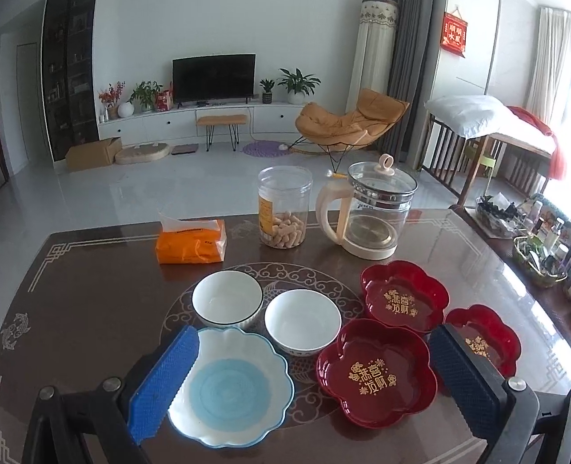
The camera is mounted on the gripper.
Input: What's the camera depth reading for pixel (287, 254)? Answer in a sentence.
Output: From where the picture was taken, pixel (287, 254) is about 57.6cm away.
Input: which of pixel (385, 146) and the orange tissue pack @ (191, 243) does the camera see from farther away
Answer in a sentence.
Output: Between pixel (385, 146) and the orange tissue pack @ (191, 243), the object deeper in the scene is pixel (385, 146).
Input: How far from the camera would you say pixel (83, 218) is? Answer in a sentence.
Output: Pixel (83, 218) appears at a camera distance of 157.1cm.
Input: Guess how far pixel (388, 447) is from the lens. Answer in a sentence.
Output: The z-distance from the camera to pixel (388, 447) is 25.7cm.
Input: Under 70cm from the camera, pixel (309, 322)?
Output: yep
